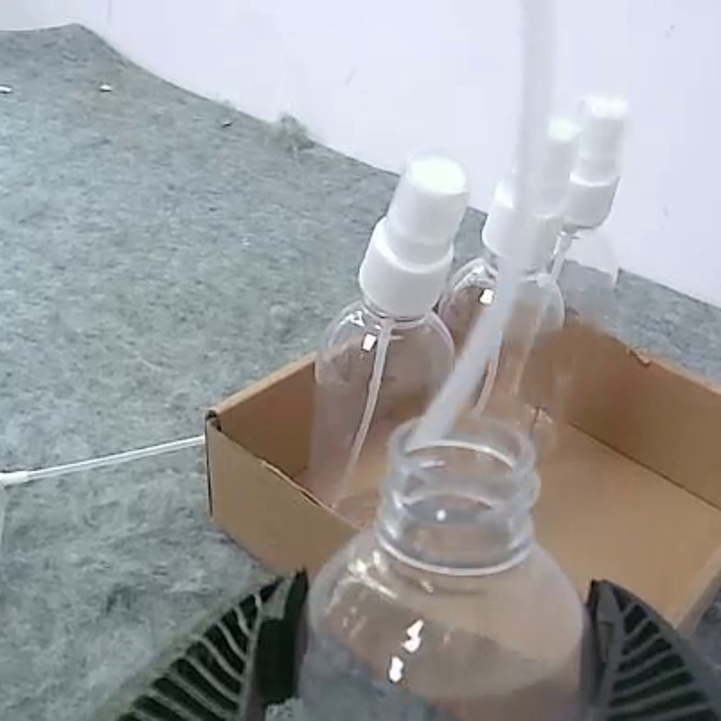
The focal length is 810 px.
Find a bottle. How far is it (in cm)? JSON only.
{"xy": [446, 682], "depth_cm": 11.4}
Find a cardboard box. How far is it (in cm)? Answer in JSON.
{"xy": [667, 475], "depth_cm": 34.2}
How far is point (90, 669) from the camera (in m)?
0.247
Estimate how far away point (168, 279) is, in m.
0.408
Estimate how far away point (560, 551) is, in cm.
30.8
